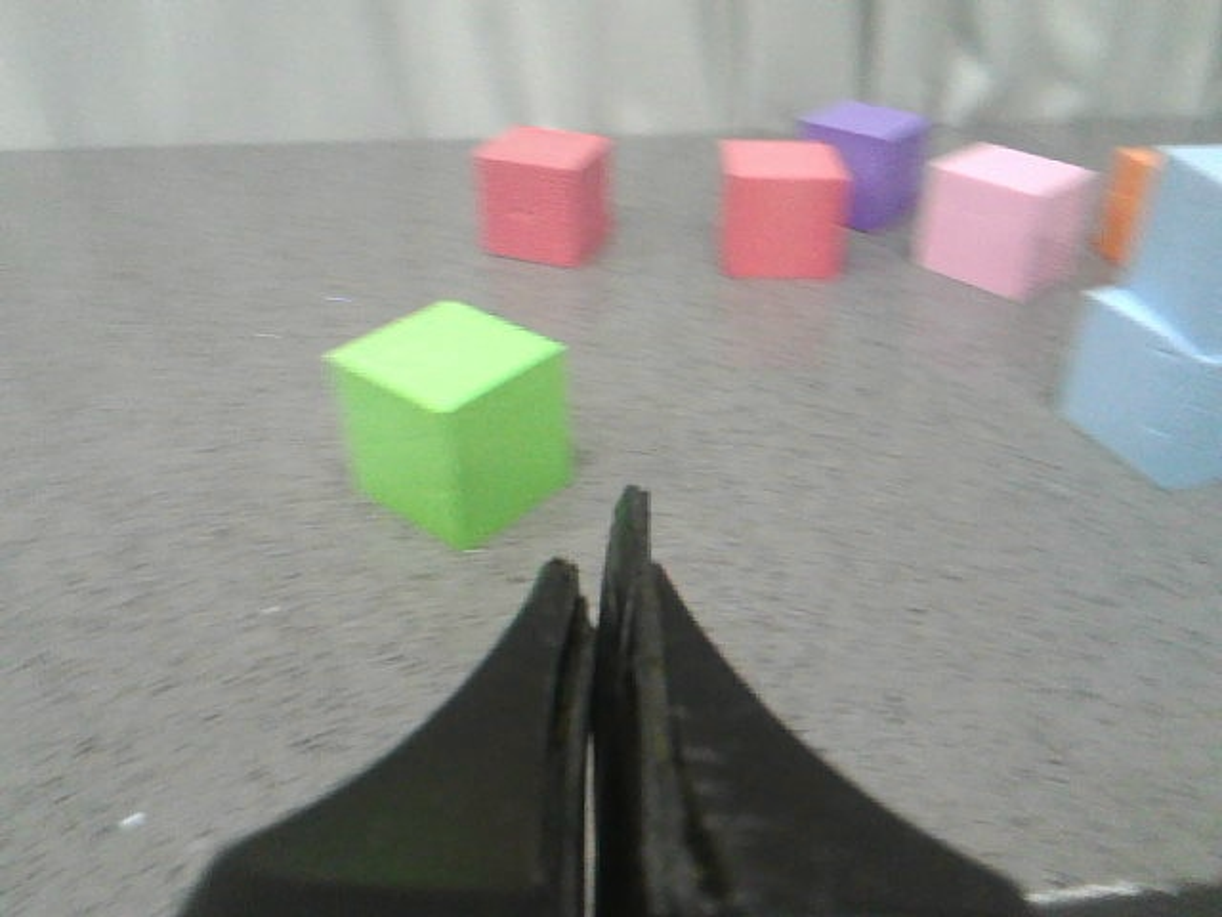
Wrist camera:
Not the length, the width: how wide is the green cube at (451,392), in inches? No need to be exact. 3
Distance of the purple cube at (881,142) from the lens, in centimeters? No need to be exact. 56
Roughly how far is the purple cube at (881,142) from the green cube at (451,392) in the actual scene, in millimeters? 362
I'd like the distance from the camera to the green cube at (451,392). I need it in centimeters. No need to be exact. 31
